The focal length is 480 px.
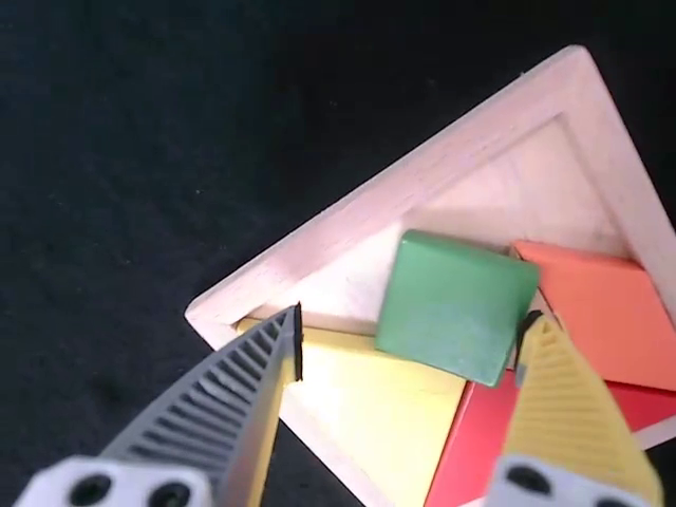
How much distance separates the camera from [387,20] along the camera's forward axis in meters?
0.12

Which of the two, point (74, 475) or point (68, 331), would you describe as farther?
point (68, 331)

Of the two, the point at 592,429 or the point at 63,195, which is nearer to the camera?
the point at 592,429

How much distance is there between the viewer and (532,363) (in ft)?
0.35

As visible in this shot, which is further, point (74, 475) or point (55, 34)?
point (55, 34)

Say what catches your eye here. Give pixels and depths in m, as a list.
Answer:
- square wooden tray [349,206]: 0.131 m
- red triangle [475,443]: 0.156 m
- green square [455,306]: 0.133 m

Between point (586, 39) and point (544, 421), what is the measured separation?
9.4 centimetres

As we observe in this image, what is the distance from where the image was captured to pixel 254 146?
5.20 inches

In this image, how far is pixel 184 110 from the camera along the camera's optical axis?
0.422 feet

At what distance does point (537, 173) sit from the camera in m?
0.13

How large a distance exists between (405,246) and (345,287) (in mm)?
26

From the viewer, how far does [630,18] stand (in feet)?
0.39

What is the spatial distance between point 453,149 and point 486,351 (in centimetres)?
5.8

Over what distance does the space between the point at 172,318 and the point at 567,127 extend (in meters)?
0.13

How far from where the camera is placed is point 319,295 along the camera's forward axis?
148 mm

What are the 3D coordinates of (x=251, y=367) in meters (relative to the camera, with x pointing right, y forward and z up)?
(-0.018, 0.103, -0.024)

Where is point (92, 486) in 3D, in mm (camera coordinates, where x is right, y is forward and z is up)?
(-37, 71, -35)

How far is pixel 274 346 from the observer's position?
11.1 centimetres
